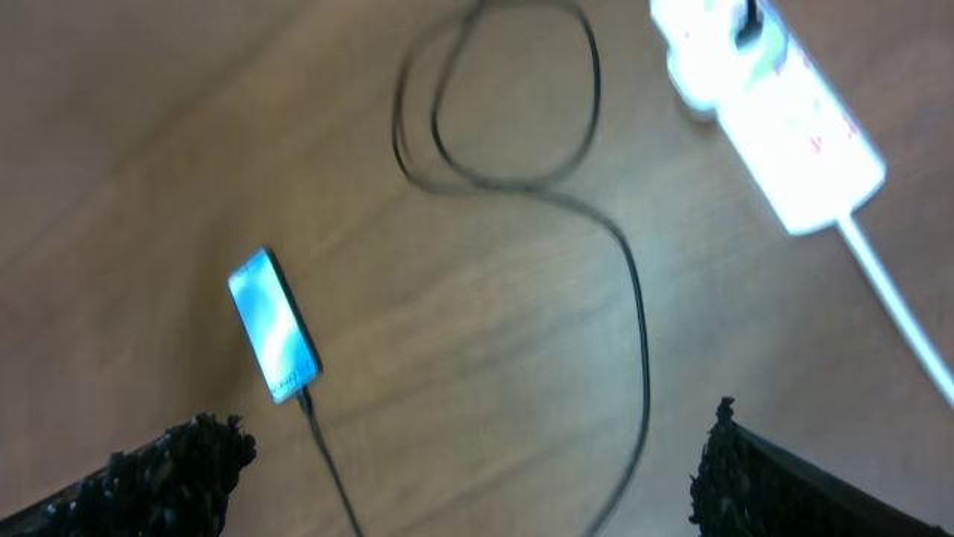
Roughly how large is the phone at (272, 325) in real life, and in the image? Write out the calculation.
Physical size ≈ 16.2 cm
Edges: (245, 262), (300, 388)
Apparent size = √((300 - 245)² + (388 - 262)²) = 137 px
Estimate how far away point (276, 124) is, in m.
0.56
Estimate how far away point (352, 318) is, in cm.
49.7
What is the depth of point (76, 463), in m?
0.69
